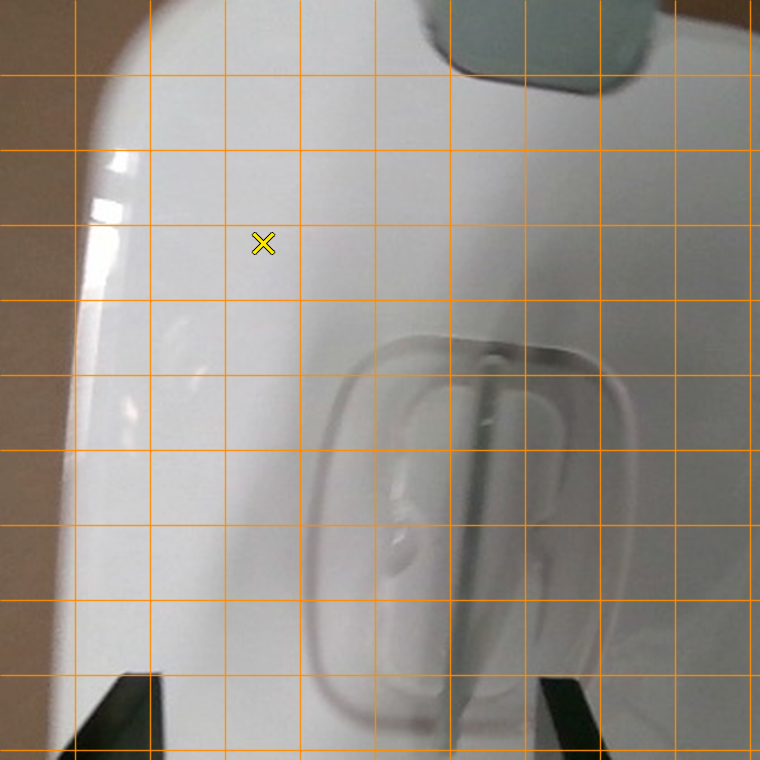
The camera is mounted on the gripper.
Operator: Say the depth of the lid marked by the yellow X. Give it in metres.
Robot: 0.275 meters.
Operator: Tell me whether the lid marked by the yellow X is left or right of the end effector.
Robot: Left.
